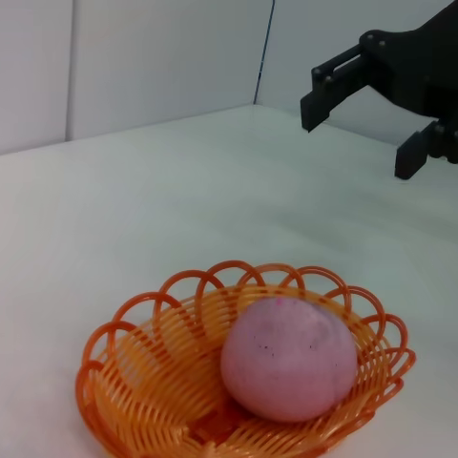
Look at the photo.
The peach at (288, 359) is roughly 6.2 cm across.
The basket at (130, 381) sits 25.0 cm from the camera.
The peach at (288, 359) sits 24.7 cm from the camera.
